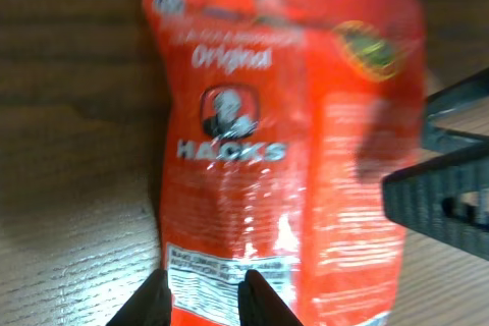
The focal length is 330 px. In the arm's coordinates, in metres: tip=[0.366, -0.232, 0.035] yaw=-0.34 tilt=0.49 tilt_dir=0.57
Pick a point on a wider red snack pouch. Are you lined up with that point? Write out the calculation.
Wider red snack pouch: at (295, 63)
Spot straight below the gripper: (182, 265)
Offset right in the picture ≈ 0.035 m
Offset up in the picture ≈ 0.068 m
Picture right, in the arm's axes = (cos(yaw), sin(yaw)) = (cos(-0.34), sin(-0.34)) = (0.943, -0.333)
Picture up, in the arm's axes = (-sin(yaw), cos(yaw)) = (0.333, 0.943)
Move = offset right × picture right + offset up × picture up = 0.035 × (0.943, -0.333) + 0.068 × (0.333, 0.943) = (0.056, 0.052) m
Target = tip + move = (0.366, -0.232) + (0.056, 0.052) = (0.422, -0.180) m
Distance to move = √(0.056² + 0.052²) = 0.076 m
Lined up (within 0.02 m)? 0.076 ≥ 0.02, so no
